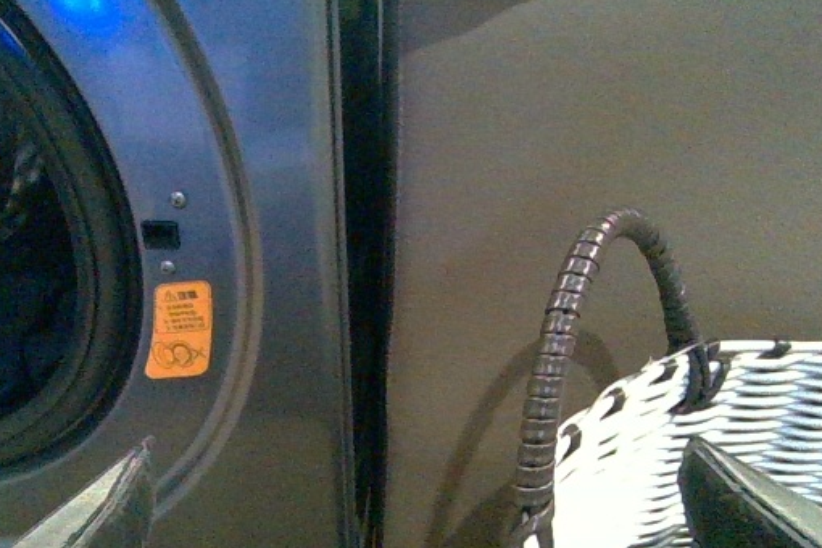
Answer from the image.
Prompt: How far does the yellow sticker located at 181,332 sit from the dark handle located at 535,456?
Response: 21.0cm

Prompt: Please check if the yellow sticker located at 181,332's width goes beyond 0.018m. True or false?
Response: True

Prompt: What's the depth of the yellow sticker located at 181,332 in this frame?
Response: 34.6cm

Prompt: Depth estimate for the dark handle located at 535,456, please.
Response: 20.1cm

